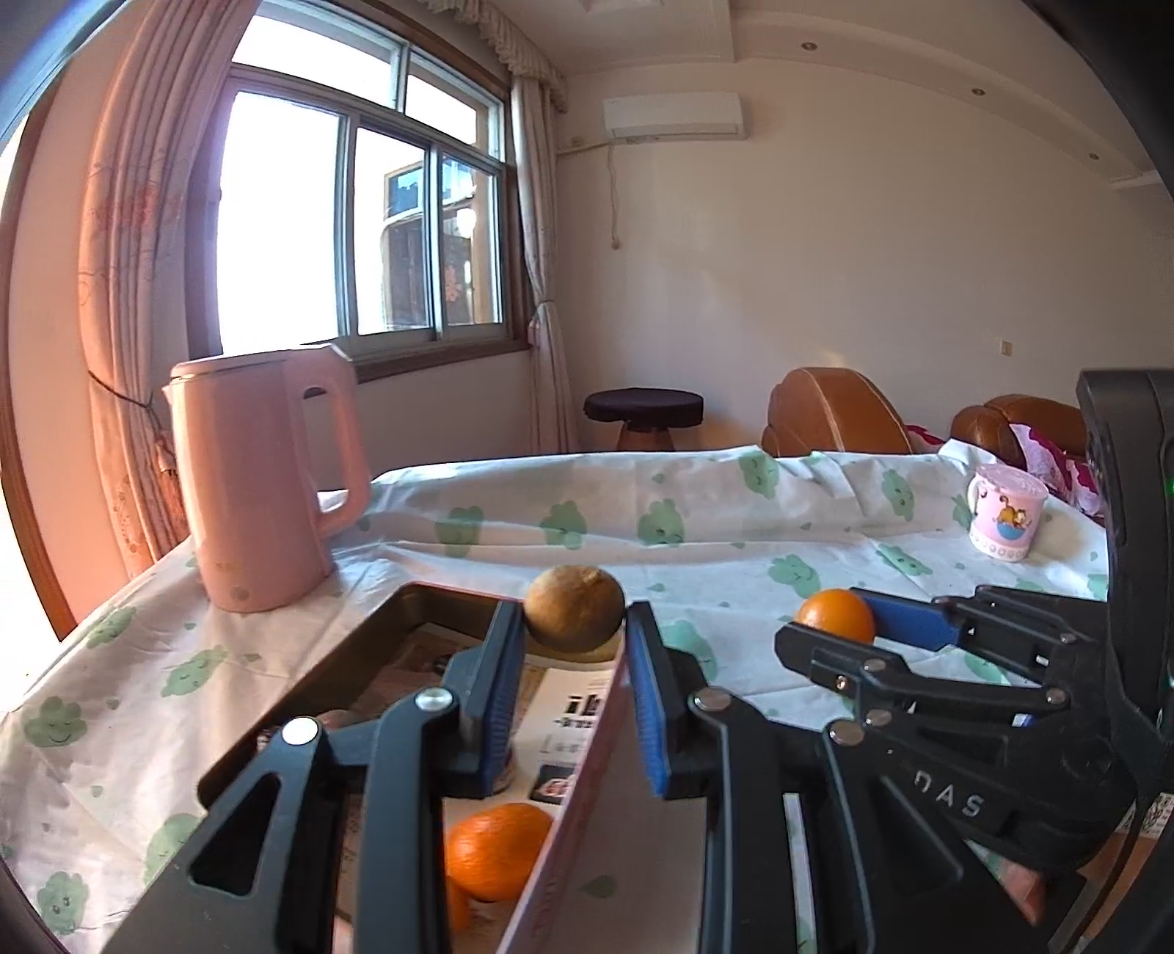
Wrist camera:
If this photo were rotated 90 degrees clockwise, would the brownish round fruit at (574,607) be above or below the pink kettle?
=> Below.
If a visual-servo error is the pink kettle's pixel position minus the brownish round fruit at (574,607)'s, does the x part of that error point left or right?
=> Left.
Moving straight from the camera at a steady speed, which of the brownish round fruit at (574,607) or the pink kettle would be reached later?
=> The pink kettle.
First claim: the brownish round fruit at (574,607) is not nearer the camera than the pink kettle. Second claim: the pink kettle is not nearer the camera than the brownish round fruit at (574,607). Which is accurate, the second claim or the first claim?
=> The second claim.
